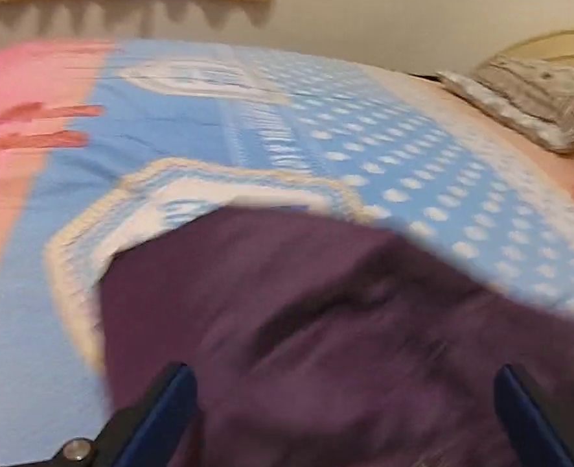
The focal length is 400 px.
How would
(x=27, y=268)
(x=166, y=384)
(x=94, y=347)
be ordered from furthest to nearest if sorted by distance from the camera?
(x=27, y=268)
(x=94, y=347)
(x=166, y=384)

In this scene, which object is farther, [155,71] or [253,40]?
[253,40]

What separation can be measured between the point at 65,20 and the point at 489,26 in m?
2.035

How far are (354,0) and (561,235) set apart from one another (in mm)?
1782

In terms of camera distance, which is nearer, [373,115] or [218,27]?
[373,115]

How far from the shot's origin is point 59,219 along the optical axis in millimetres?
345

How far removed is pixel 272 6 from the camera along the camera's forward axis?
1766 mm

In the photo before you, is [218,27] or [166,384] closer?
[166,384]

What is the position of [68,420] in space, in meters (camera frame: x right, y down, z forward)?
(-0.138, 0.110, 0.198)

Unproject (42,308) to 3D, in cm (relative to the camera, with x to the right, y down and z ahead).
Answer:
(-19.1, 5.3, 26.2)

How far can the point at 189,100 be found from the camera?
64.8 cm

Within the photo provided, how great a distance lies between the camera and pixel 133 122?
0.538m

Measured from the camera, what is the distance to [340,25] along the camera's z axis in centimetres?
190.2

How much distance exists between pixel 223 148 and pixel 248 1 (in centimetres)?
158.5

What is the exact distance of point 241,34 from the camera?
181.7 centimetres

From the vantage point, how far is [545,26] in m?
1.245

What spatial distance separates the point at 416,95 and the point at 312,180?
0.738 m

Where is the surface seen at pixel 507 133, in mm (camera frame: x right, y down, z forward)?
(622, -297, 991)

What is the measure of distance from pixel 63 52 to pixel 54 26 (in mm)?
1012

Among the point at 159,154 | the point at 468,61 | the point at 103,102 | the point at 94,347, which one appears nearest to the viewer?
the point at 94,347

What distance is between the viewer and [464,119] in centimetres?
98.0

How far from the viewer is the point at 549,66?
1.136 m

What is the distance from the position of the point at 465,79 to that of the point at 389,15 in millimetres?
959
